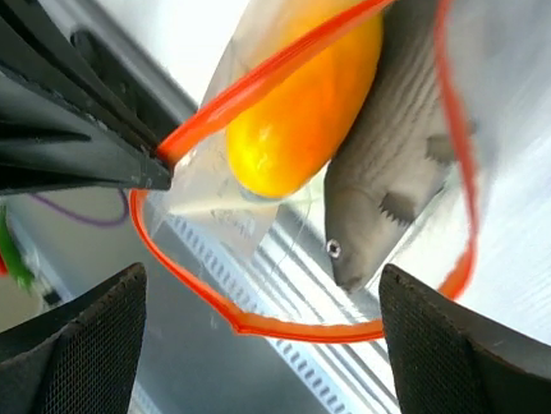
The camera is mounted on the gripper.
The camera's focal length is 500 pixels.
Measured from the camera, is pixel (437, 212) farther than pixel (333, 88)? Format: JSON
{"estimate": true}
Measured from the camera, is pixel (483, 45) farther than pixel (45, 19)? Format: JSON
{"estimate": true}
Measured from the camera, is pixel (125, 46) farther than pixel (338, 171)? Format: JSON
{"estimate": true}
